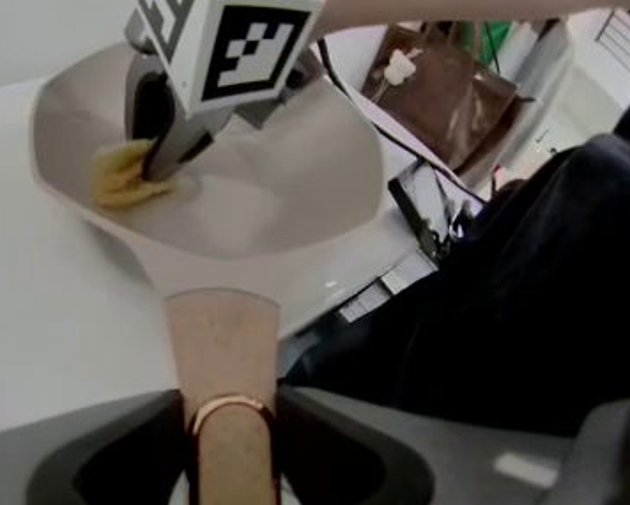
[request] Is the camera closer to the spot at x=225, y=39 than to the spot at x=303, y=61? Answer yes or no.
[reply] yes
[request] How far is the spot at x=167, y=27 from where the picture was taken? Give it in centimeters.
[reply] ~9.1 centimeters
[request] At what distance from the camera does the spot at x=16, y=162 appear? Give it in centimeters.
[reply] ~13.0 centimeters
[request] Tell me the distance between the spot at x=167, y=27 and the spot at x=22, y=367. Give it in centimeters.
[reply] ~19.1 centimeters
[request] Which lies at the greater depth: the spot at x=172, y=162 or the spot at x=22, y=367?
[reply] the spot at x=172, y=162
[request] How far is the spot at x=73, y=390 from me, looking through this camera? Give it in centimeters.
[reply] ~8.8 centimeters
